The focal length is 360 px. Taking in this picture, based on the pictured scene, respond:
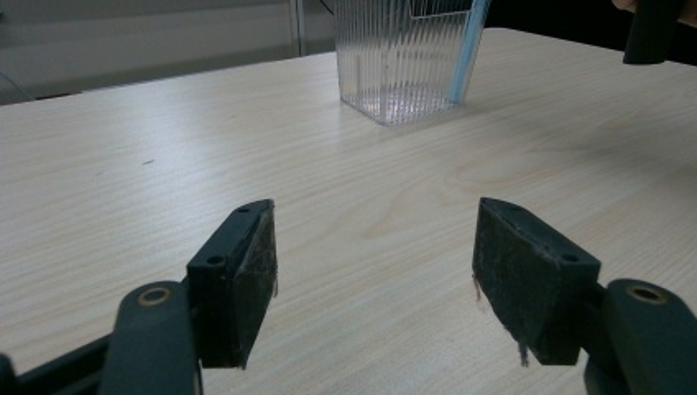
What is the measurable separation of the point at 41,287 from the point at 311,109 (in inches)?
9.48

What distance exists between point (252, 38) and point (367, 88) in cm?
130.2

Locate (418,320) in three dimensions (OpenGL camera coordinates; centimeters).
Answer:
(3.1, -5.3, -15.2)

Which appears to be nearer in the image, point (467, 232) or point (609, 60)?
point (467, 232)

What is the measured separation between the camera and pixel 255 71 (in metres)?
0.436

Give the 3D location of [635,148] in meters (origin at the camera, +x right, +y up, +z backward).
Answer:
(0.227, 0.037, -0.278)

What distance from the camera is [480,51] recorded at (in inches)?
19.81

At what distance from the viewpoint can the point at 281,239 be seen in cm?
19.1

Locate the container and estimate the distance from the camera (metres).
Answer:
(403, 56), 0.273 metres

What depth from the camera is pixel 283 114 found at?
1.081 ft

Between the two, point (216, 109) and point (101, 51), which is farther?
point (101, 51)

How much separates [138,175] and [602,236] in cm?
29.0

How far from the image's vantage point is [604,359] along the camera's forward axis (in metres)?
0.060

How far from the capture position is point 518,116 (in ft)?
1.074

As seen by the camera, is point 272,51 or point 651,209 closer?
point 651,209

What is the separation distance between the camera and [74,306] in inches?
6.13

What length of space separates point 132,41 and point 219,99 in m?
1.140

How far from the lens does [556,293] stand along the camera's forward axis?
6.7cm
